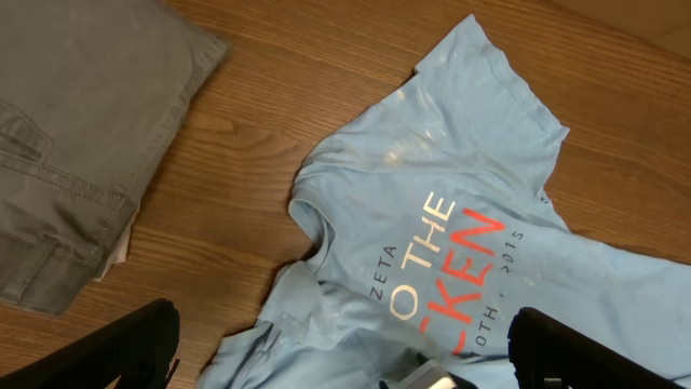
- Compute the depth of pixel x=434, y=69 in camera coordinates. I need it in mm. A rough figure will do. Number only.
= 385
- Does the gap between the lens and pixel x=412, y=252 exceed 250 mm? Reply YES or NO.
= YES
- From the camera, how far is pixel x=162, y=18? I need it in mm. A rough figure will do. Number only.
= 276
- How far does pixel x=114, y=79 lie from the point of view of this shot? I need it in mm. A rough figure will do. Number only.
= 264
